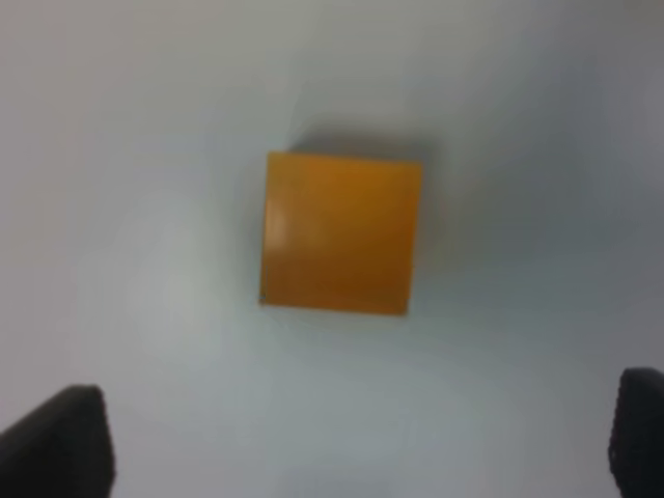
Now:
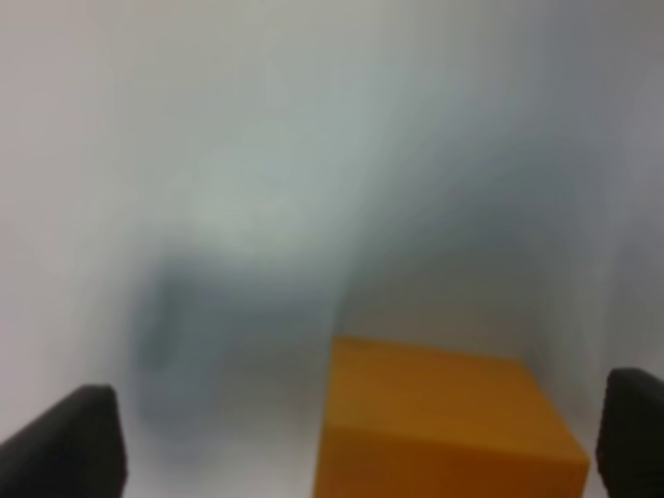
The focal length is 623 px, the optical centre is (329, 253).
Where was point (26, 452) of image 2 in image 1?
on the gripper
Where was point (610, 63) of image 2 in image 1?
out of view
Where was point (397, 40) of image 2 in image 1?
out of view
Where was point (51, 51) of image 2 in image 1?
out of view
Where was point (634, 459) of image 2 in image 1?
on the gripper
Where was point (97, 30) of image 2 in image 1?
out of view
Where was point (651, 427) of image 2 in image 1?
on the gripper
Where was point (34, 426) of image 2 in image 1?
on the gripper
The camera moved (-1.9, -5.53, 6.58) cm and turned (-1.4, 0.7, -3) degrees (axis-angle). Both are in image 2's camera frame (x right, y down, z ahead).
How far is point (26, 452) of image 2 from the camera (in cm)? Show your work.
In image 1: it moves with the camera, so can't triangulate
Estimated depth ≈ 9.1 cm
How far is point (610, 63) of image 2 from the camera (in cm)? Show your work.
In image 1: out of view, so can't triangulate
Estimated depth ≈ 12.7 cm
